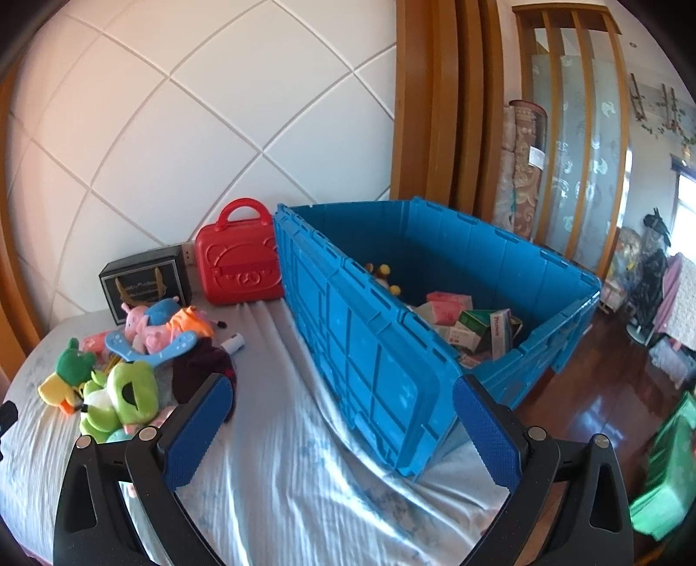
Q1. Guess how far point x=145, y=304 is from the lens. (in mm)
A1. Looks like 619 millimeters.

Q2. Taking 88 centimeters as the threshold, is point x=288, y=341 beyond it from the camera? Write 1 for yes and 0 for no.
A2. 0

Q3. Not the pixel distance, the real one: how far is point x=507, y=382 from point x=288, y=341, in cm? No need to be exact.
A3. approx 49 centimeters

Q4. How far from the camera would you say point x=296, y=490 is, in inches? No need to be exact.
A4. Somewhere near 13 inches.

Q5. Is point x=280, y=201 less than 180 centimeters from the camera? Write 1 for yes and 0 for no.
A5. 1

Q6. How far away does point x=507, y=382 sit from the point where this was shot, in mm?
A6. I'd estimate 205 millimeters.

